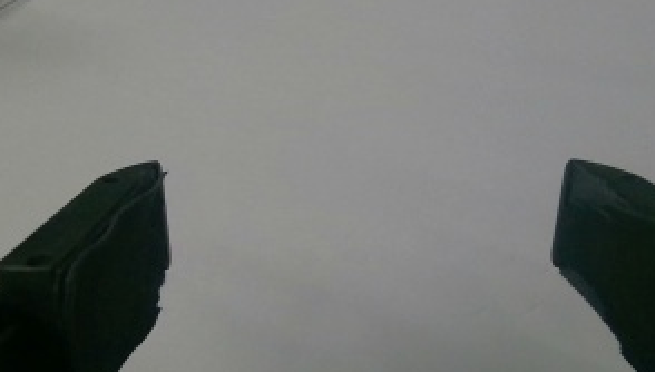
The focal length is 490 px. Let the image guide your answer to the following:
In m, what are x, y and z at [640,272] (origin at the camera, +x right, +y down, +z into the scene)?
(0.049, 0.013, 0.077)

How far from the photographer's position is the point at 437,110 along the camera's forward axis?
0.224 m

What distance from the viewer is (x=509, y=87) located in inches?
8.98

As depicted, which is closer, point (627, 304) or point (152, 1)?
point (627, 304)

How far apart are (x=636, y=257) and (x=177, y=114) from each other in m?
0.213

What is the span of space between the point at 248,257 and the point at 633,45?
8.43 inches

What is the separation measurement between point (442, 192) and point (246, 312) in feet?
0.285

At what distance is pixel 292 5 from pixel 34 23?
18.9cm

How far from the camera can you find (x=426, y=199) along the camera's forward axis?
0.626 ft

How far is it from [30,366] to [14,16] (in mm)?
371

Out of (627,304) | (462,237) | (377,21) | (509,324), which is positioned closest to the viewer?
(627,304)

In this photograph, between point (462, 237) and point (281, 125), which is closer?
point (462, 237)

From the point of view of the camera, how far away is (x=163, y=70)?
273 millimetres

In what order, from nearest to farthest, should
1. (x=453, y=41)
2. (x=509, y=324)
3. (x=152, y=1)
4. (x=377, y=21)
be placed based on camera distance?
(x=509, y=324) < (x=453, y=41) < (x=377, y=21) < (x=152, y=1)

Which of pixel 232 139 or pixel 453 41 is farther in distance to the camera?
pixel 453 41

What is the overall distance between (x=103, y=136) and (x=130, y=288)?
186 millimetres

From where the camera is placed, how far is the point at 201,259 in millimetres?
185

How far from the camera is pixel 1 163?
0.235 m

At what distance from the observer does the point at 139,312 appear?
0.080 meters

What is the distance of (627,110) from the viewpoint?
0.689 ft

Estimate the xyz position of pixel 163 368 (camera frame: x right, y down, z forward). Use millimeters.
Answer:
(-53, 59, 159)

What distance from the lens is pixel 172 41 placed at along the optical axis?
11.54 inches

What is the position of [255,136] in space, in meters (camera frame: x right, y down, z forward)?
(-0.034, -0.023, 0.226)
